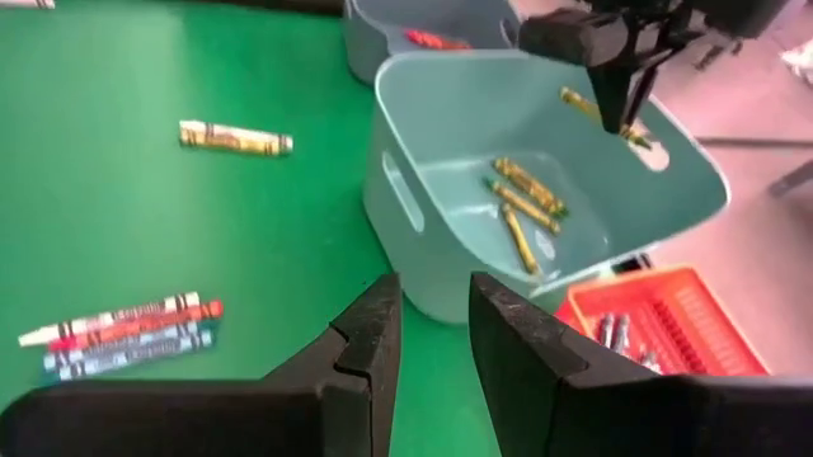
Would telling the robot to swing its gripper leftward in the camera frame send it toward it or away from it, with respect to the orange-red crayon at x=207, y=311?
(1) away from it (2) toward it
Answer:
2
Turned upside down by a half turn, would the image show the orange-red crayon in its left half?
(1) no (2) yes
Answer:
1
